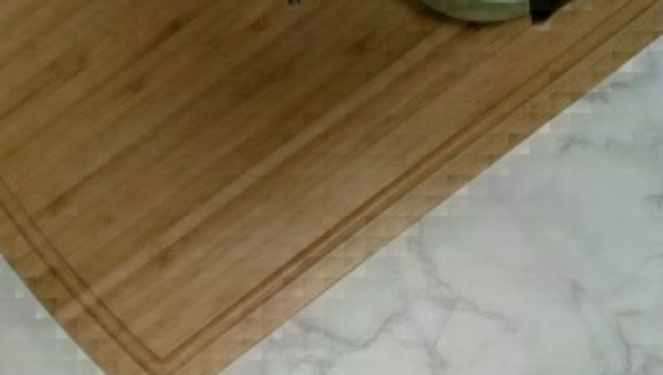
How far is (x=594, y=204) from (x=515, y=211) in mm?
43

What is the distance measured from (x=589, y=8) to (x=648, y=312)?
16.7 centimetres

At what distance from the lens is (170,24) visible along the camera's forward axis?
440mm

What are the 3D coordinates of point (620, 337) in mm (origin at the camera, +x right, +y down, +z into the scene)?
(153, 80, 444)

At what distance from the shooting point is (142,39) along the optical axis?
43.9cm

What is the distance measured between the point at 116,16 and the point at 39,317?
175 millimetres

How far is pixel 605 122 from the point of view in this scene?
45.1 centimetres

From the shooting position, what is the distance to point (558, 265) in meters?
0.445

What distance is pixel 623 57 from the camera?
449 millimetres

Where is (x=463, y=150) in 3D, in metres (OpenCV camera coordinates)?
(0.072, -0.021, 0.441)

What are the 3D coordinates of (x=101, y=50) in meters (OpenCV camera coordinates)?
(-0.131, -0.078, 0.439)

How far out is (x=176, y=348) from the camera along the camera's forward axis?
1.394 feet

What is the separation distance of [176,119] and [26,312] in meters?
0.137

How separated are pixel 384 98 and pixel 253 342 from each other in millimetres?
151

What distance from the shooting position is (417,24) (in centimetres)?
44.3

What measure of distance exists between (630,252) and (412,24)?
171 millimetres

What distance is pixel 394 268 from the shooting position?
0.443 meters

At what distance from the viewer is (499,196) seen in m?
0.447
